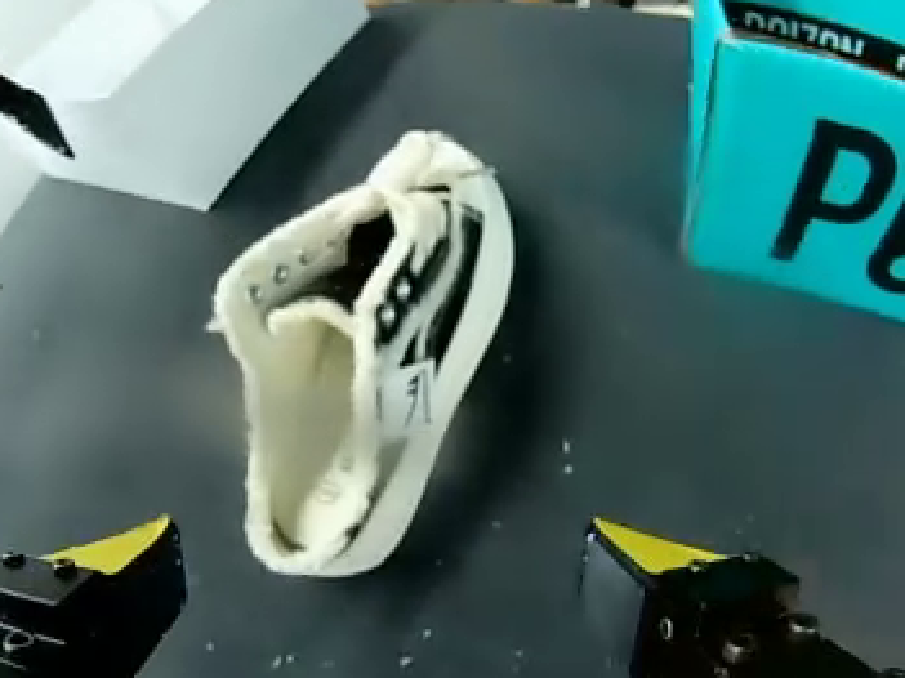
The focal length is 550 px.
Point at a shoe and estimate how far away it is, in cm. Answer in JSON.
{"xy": [359, 315], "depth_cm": 21.3}
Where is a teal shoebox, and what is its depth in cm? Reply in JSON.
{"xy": [839, 168], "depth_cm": 16.8}
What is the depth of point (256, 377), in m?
0.254
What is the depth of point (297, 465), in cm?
26.4
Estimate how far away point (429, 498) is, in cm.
27.3
